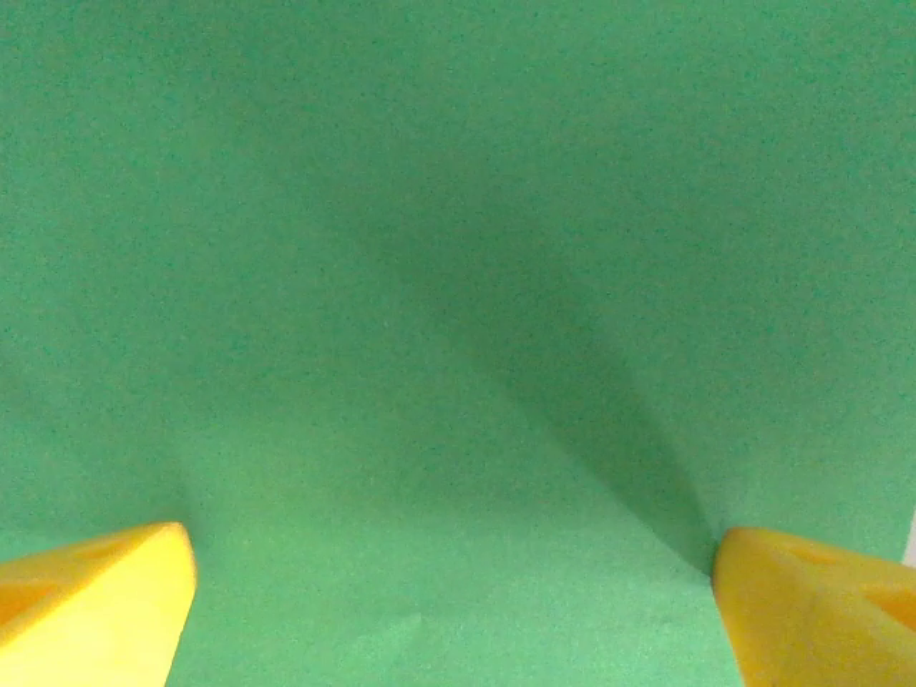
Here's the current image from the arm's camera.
(1) How far are the fingers' ends from the green sheet at (468,307)? Use inches. Digits only.
Solution: 1.6
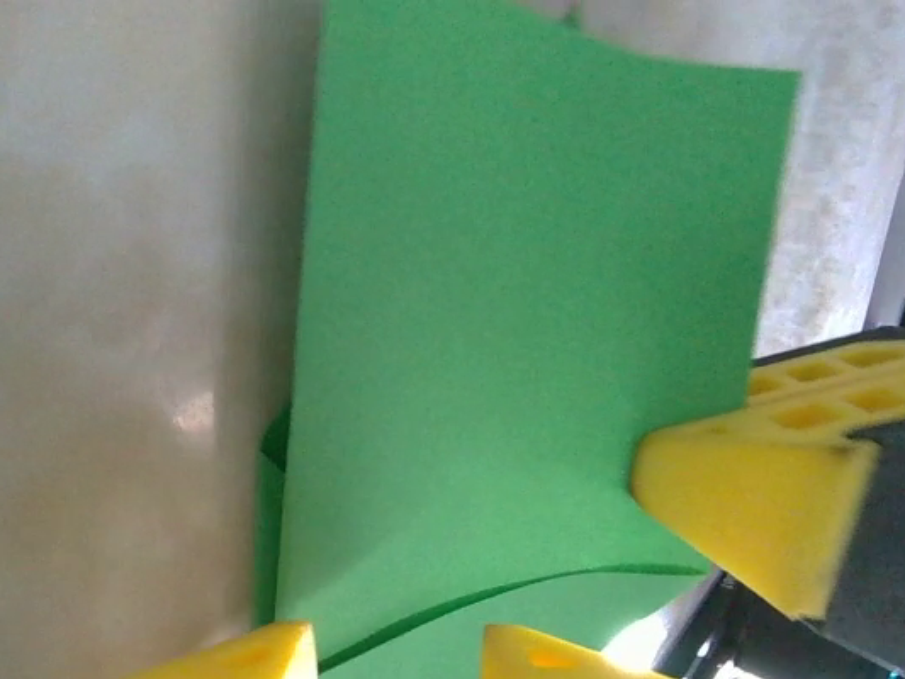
(2) How far are the fingers' ends from the green paper at (542,202)? Use inches. Digits only.
Solution: 2.8
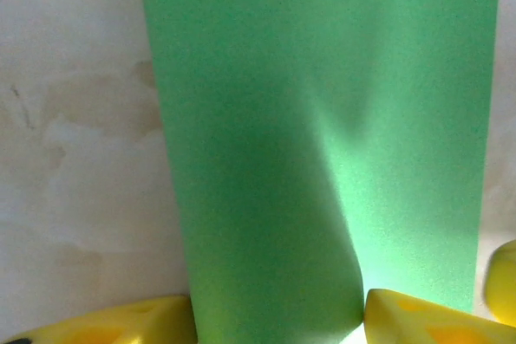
(3) How far are the fingers' ends from the green sheet at (324,93)? Use inches. Digits only.
Solution: 2.3
